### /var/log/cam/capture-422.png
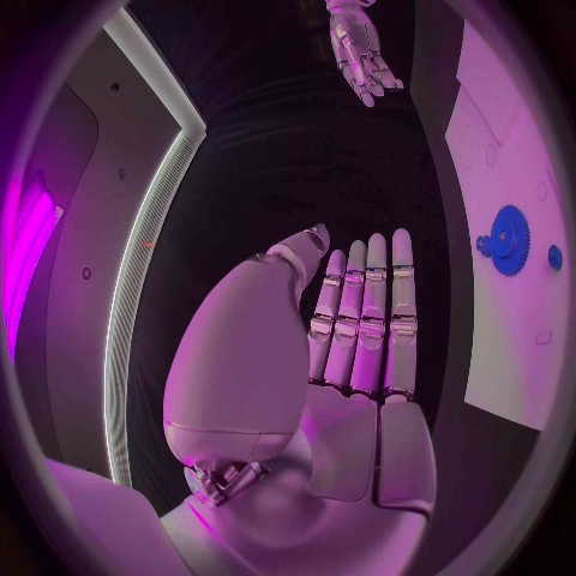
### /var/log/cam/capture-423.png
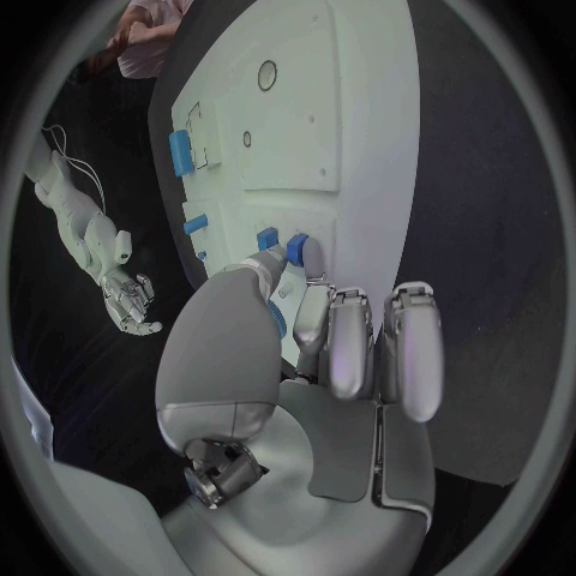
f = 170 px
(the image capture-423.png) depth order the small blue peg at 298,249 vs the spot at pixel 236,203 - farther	the spot at pixel 236,203
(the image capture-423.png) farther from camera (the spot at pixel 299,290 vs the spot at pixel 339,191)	the spot at pixel 299,290
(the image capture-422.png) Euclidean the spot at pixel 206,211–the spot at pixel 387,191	0.985 metres
